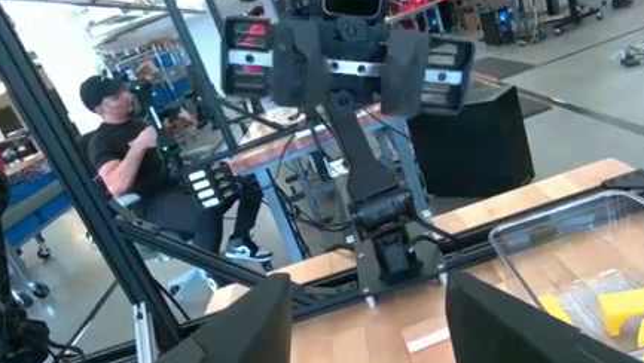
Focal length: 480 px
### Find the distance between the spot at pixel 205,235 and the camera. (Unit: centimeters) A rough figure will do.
214 cm

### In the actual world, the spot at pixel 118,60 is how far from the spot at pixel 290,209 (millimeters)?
3415 mm

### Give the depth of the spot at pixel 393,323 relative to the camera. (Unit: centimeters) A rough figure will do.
61 cm

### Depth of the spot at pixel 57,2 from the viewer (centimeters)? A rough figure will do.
430 cm

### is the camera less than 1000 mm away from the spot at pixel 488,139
No

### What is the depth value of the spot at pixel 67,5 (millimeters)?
4366 mm

